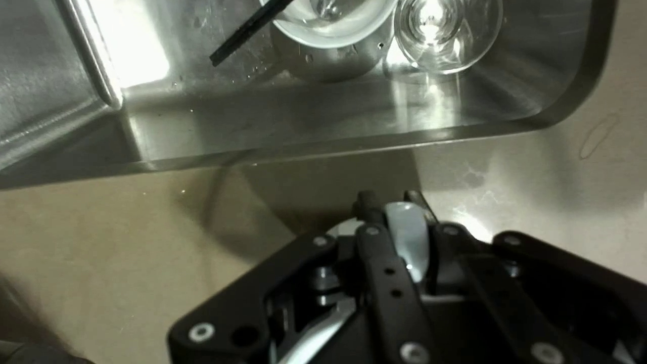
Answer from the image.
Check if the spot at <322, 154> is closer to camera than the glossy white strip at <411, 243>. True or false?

false

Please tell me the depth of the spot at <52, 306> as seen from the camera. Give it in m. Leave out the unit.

0.280

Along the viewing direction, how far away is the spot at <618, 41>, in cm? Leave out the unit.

16.8

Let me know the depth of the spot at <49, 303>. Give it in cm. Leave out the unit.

27.9

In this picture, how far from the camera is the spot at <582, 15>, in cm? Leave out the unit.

18.8

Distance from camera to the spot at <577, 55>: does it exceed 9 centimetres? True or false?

true

